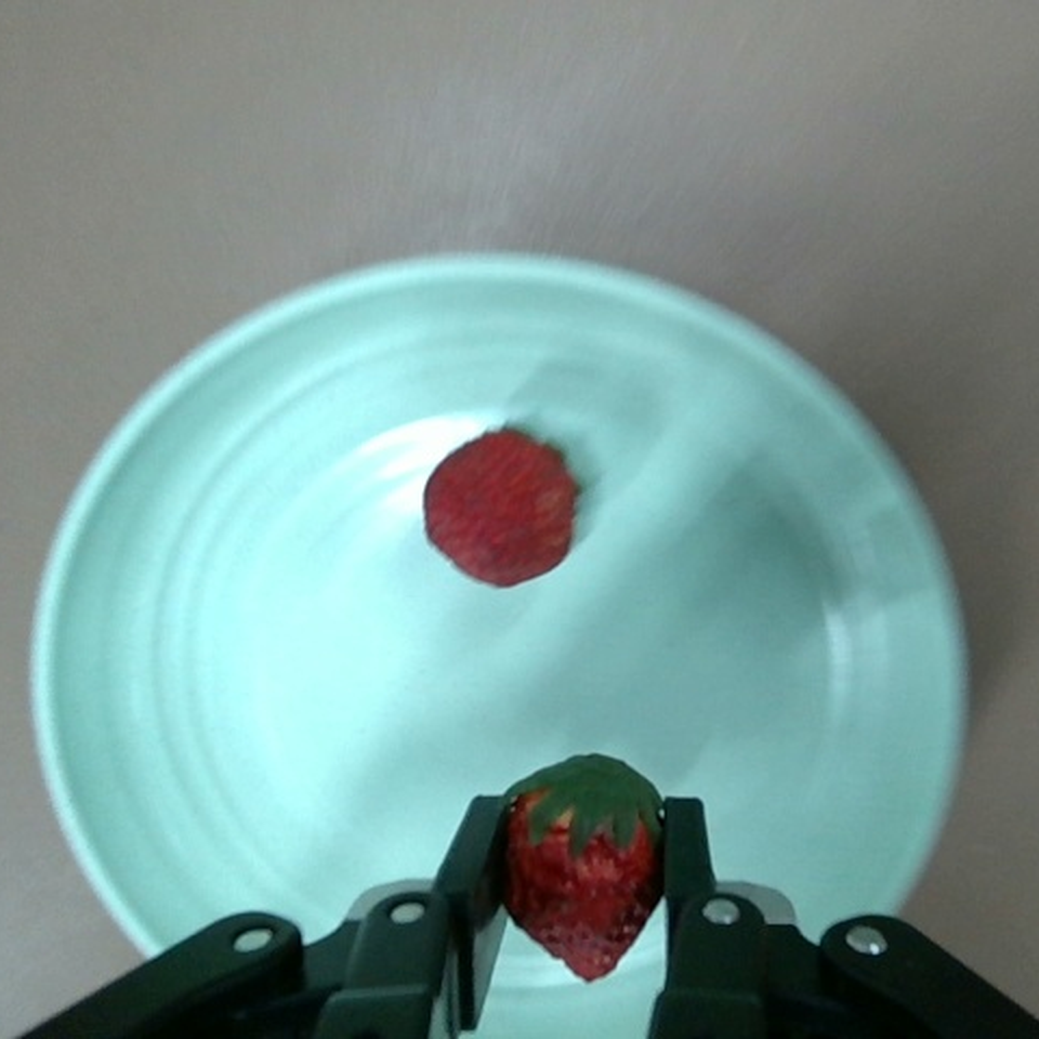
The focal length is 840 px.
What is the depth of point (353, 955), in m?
0.107
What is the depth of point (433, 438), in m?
0.185
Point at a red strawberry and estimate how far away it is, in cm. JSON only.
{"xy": [583, 864], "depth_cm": 13.7}
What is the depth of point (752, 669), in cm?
19.9
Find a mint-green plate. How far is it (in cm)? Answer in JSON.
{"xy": [280, 693], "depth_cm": 19.6}
